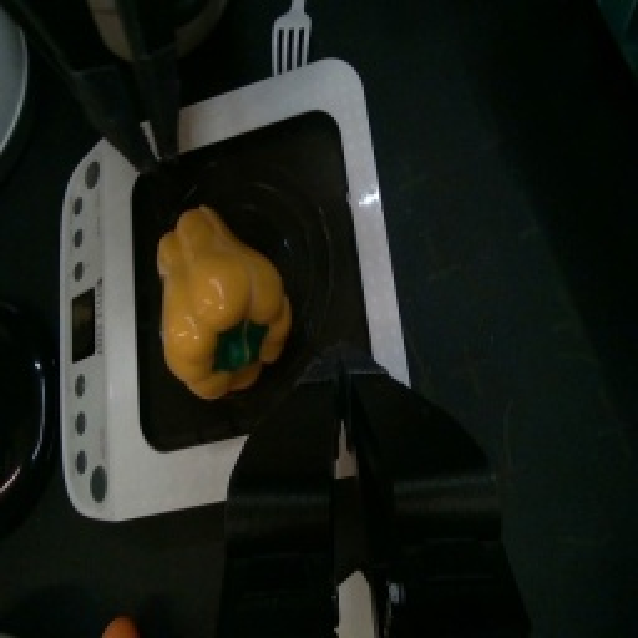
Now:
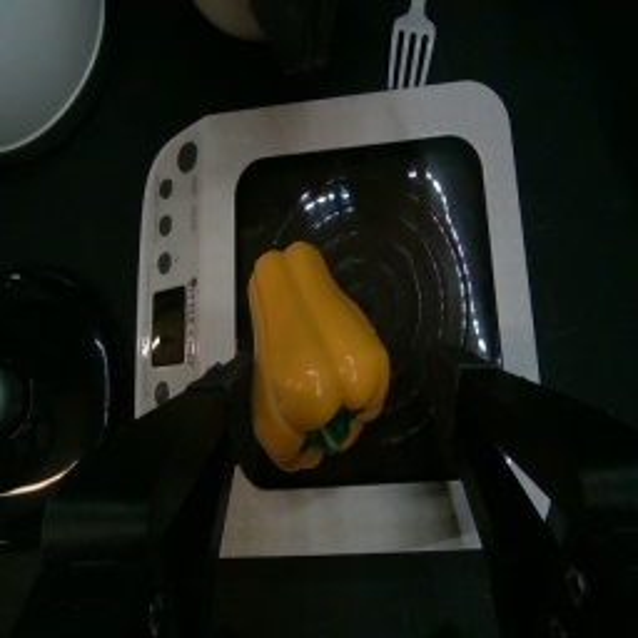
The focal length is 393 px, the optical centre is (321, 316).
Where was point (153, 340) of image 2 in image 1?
[72, 339]
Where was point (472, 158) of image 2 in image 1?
[332, 125]
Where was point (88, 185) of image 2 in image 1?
[22, 219]
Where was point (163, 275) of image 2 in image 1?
[77, 282]
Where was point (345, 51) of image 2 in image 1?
[236, 58]
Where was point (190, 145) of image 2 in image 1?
[94, 165]
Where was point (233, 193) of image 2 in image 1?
[129, 197]
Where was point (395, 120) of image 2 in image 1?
[263, 107]
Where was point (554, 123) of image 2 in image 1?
[425, 83]
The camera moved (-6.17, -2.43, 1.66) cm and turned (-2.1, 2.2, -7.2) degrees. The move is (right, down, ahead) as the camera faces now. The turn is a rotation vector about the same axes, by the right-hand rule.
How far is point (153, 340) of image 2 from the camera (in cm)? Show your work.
Match in image 1: (72, 339)
Lens distortion: small
With the camera's turn undone = (72, 339) rotated by (2.1, -2.2, 7.2) degrees = (50, 292)
Shift in x = 50 − 153 = -103 px
Pixels from centre = 50 − 321 = -271 px
Depth = (focal length × move right − pixels from centre × move ahead) / shift = (393 × (-6.17) − (-271) × 1.66) / (-103) = (-2424.81 − (-449.86)) / (-103) = -1974.95 / (-103) = 19.2 cm
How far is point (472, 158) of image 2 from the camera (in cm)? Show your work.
Match in image 1: (332, 125)
Lens distortion: small, but non-square pixels can throw off triangulation
Depth by eye ≈ 17.9 cm
